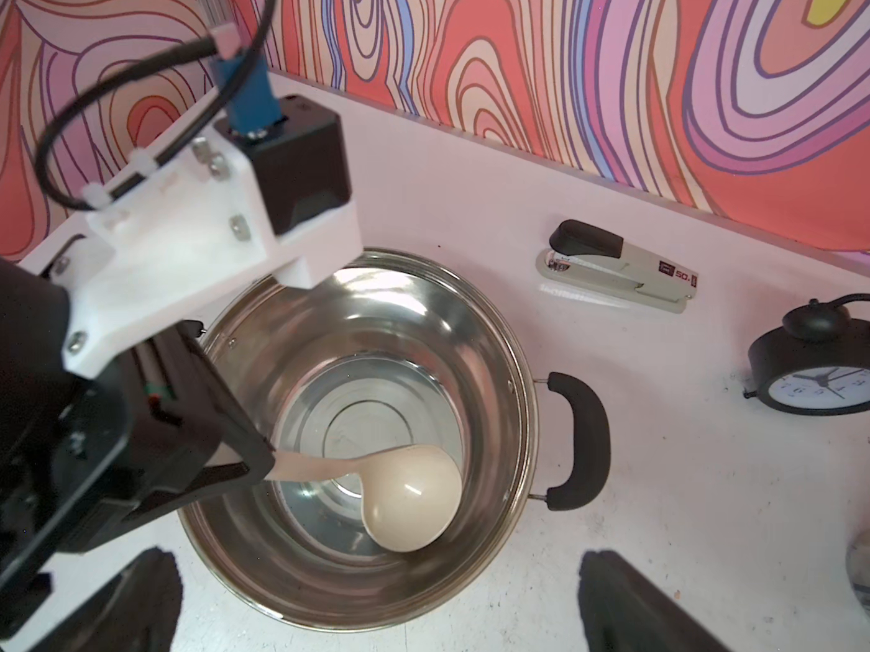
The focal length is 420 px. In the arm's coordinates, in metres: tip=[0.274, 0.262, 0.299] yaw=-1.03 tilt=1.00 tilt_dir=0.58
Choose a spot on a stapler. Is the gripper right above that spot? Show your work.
Stapler: pixel (617, 269)
Going straight down, the gripper lands at: (405, 593)
Offset right in the picture ≈ 0.223 m
Offset up in the picture ≈ 0.272 m
Picture right, in the arm's axes = (cos(yaw), sin(yaw)) = (cos(-1.03), sin(-1.03)) = (0.515, -0.857)
Picture up, in the arm's axes = (-sin(yaw), cos(yaw)) = (0.857, 0.515)
Move = offset right × picture right + offset up × picture up = 0.223 × (0.515, -0.857) + 0.272 × (0.857, 0.515) = (0.348, -0.051) m
Goal = tip + move = (0.274, 0.262) + (0.348, -0.051) = (0.622, 0.211) m
Length of the move = √(0.348² + (-0.051)²) = 0.352 m
Lined up (within 0.02 m)? 0.352 ≥ 0.02, so no
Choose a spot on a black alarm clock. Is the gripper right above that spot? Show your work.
Black alarm clock: pixel (829, 372)
Going straight down, the gripper lands at: (405, 593)
Offset right in the picture ≈ 0.340 m
Offset up in the picture ≈ 0.145 m
Picture right, in the arm's axes = (cos(yaw), sin(yaw)) = (cos(-1.03), sin(-1.03)) = (0.515, -0.857)
Picture up, in the arm's axes = (-sin(yaw), cos(yaw)) = (0.857, 0.515)
Move = offset right × picture right + offset up × picture up = 0.340 × (0.515, -0.857) + 0.145 × (0.857, 0.515) = (0.299, -0.217) m
Goal = tip + move = (0.274, 0.262) + (0.299, -0.217) = (0.573, 0.045) m
Length of the move = √(0.299² + (-0.217)²) = 0.369 m
Lined up (within 0.02 m)? 0.369 ≥ 0.02, so no
